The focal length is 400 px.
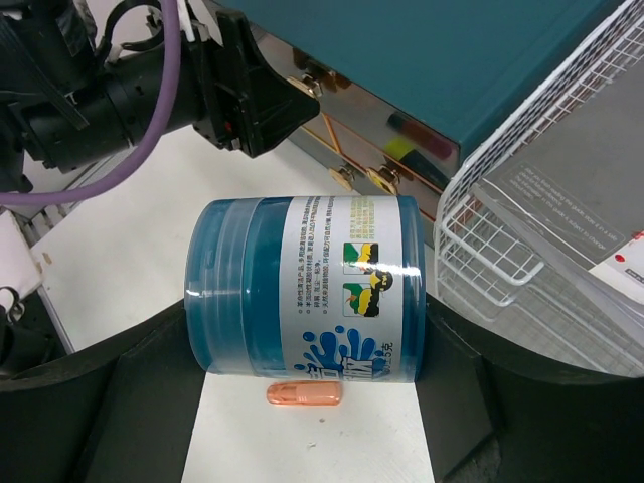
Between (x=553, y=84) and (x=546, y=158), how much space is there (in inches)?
1.79

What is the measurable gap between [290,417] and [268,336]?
0.366m

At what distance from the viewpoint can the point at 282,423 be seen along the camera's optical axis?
1.438ft

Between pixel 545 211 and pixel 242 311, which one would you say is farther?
pixel 545 211

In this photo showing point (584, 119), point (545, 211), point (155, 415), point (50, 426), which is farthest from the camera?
point (584, 119)

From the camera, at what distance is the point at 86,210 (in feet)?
2.117

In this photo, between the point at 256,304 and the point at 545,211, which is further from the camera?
the point at 545,211

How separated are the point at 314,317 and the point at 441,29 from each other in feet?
0.908

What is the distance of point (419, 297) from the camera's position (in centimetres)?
11.0

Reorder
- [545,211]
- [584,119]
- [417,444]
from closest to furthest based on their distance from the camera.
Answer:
[545,211] < [584,119] < [417,444]

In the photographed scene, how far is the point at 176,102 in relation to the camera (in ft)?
0.898

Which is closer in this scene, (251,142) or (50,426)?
(50,426)

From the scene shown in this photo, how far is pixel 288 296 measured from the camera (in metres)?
0.111

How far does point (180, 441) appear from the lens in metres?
0.112

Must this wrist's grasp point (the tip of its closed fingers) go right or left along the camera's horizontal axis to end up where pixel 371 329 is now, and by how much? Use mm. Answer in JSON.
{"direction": "right", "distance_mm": 18}

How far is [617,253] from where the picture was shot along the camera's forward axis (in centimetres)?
21.4

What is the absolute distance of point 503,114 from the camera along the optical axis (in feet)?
0.864

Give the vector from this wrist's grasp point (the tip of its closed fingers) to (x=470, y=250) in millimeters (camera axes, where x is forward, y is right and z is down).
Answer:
(101, 98, -16)

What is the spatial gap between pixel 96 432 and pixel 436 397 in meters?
0.081

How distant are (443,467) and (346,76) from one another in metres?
0.272

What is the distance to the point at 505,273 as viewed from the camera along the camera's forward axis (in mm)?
240

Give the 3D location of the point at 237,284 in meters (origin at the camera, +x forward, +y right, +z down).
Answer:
(0.112, -0.024, 0.011)

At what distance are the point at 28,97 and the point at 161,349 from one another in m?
0.202

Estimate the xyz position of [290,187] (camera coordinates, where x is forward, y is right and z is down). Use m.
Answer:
(0.556, -0.047, -0.079)

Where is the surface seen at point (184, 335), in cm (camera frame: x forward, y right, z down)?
(11.5, -4.0, 2.7)

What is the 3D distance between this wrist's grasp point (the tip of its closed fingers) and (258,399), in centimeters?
35.2

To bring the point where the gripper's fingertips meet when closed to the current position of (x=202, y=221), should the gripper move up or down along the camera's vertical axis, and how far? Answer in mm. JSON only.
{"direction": "up", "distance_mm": 26}
